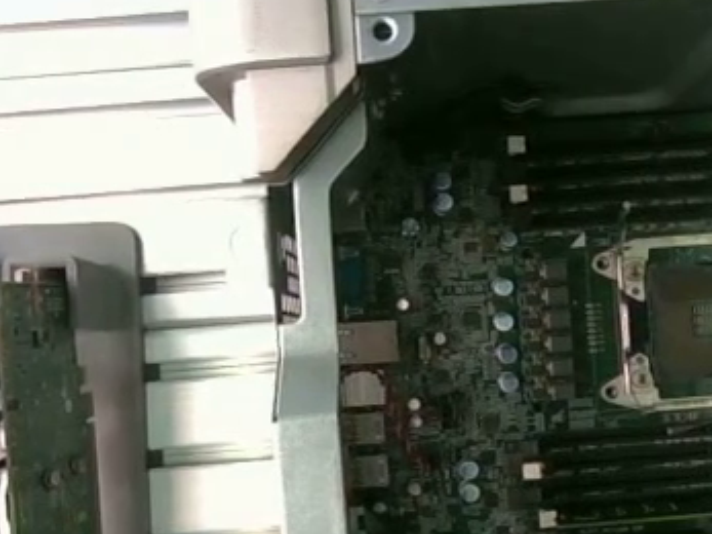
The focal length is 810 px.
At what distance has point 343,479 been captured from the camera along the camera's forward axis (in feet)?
0.655

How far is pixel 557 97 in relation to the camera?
1.073 feet

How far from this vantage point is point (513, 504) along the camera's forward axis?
33.8 centimetres

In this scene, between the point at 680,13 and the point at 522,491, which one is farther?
the point at 522,491

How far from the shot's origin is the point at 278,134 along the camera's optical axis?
21.3cm

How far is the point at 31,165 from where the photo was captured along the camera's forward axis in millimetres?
393

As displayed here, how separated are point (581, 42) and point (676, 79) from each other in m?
0.082

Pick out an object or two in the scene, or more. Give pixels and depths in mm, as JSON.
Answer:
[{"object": "CPU socket", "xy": [708, 317], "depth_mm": 336}]

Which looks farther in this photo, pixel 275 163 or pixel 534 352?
pixel 534 352

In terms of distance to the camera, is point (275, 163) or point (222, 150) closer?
point (275, 163)

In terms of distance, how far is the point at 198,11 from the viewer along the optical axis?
0.723ft

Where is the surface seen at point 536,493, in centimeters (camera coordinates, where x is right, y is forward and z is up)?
(7.5, 32.3, -9.4)

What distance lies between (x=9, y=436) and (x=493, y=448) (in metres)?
0.189

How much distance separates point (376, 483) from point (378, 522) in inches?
0.79

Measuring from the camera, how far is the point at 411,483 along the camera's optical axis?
1.097 feet

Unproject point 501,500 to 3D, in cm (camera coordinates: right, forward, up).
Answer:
(6.3, 33.9, -10.1)

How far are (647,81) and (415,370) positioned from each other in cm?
15.0

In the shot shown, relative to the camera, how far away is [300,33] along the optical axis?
8.28 inches
